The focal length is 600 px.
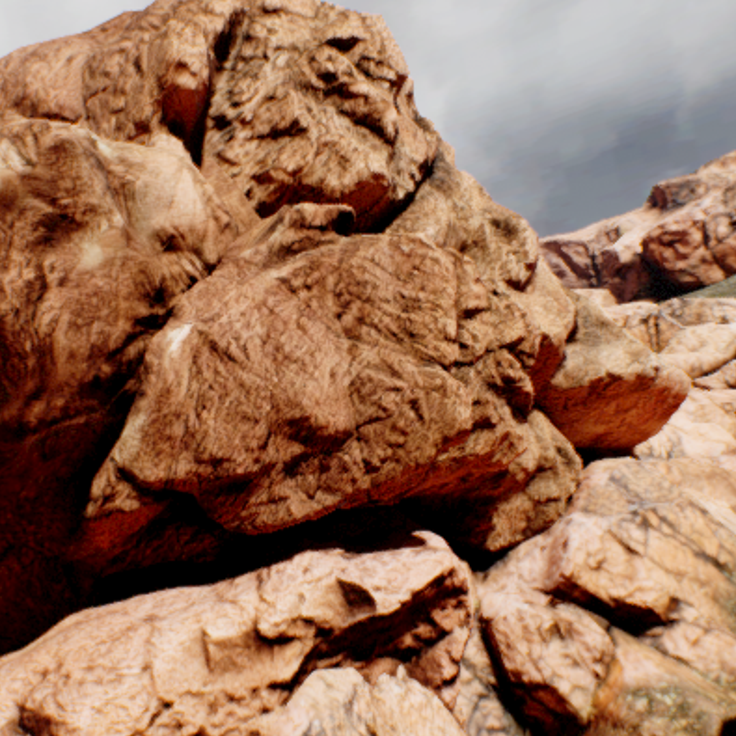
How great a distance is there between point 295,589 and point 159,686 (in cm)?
417

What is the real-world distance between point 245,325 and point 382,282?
178 inches

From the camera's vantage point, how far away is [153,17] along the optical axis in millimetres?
23239

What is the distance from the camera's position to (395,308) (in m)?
18.2

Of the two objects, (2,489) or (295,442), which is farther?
(295,442)

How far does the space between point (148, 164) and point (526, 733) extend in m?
22.1

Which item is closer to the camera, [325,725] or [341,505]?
[325,725]

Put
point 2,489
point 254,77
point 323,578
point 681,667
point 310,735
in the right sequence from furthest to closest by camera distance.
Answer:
point 254,77 > point 681,667 > point 323,578 > point 310,735 > point 2,489

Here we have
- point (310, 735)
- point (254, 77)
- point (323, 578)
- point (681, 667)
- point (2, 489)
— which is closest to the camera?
point (2, 489)

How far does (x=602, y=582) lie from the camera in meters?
21.2

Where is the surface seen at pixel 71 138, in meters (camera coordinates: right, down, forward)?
(-7.68, -5.94, 14.55)

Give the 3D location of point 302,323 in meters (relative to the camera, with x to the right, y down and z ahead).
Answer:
(-1.97, -1.35, 17.26)

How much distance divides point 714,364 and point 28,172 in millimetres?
41158

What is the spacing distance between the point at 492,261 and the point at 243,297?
33.7ft

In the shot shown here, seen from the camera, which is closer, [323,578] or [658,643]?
[323,578]

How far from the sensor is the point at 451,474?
829 inches

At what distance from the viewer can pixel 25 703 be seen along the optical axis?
13.8 m

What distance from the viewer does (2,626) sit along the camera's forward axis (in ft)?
52.2

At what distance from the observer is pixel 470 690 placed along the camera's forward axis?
70.3 feet

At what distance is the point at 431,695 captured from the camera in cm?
1989

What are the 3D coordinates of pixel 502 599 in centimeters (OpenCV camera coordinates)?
(469, 821, 2228)

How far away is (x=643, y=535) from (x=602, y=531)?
51.3 inches

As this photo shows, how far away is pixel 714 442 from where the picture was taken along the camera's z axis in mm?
31562
